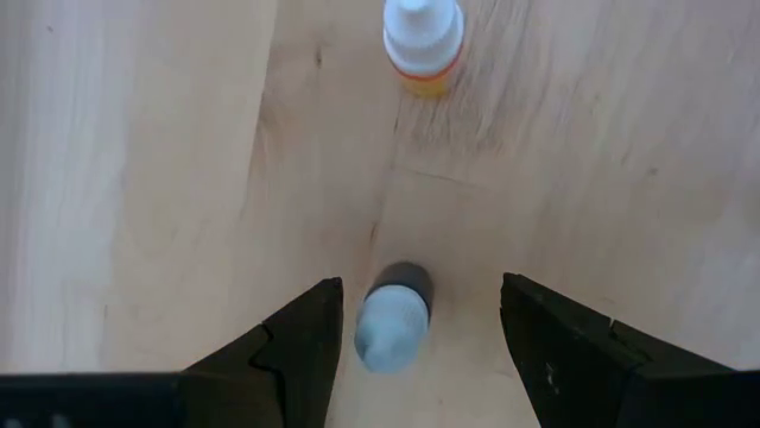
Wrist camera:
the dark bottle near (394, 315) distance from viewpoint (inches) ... 3.4
